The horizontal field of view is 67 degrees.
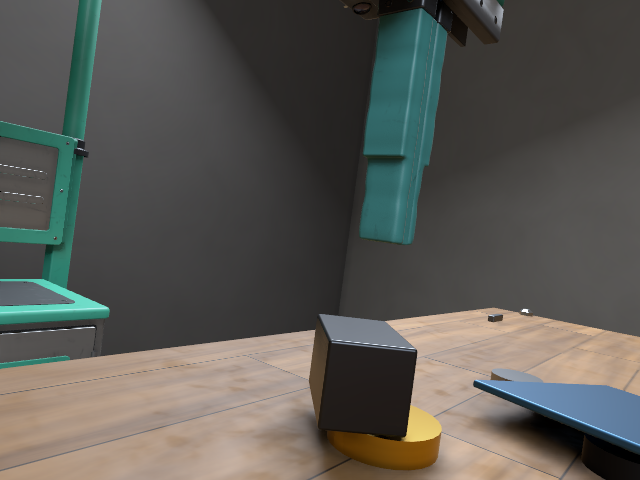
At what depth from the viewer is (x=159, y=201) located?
7.123 feet

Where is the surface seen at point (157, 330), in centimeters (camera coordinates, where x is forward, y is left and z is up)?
(224.0, 76.0, -42.3)

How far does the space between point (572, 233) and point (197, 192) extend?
1911 mm

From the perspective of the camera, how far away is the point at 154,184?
7.028ft

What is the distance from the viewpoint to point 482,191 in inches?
109.26

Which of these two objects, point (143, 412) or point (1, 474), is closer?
point (1, 474)

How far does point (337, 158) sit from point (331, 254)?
2.091 ft

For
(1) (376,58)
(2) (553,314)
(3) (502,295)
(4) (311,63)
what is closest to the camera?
(1) (376,58)

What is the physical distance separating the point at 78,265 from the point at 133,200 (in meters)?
0.352

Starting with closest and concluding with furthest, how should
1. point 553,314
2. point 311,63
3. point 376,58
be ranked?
1. point 376,58
2. point 553,314
3. point 311,63

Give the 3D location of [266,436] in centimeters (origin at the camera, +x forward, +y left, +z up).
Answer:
(28.1, 3.1, -11.5)

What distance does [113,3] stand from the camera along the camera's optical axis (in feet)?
6.274

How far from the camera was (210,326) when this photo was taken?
2.482m

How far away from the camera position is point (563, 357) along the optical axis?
63.4cm

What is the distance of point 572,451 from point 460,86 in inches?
113.40

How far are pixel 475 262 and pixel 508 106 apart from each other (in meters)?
0.905

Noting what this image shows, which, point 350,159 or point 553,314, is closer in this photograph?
point 553,314

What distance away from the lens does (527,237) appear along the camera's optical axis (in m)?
2.603

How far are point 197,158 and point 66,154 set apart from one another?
1593 millimetres

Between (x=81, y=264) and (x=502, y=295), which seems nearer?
(x=81, y=264)

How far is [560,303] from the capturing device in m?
2.480

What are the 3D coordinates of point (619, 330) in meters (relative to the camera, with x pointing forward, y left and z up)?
(2.311, -1.445, -0.437)

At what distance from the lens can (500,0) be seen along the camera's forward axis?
28.6 cm
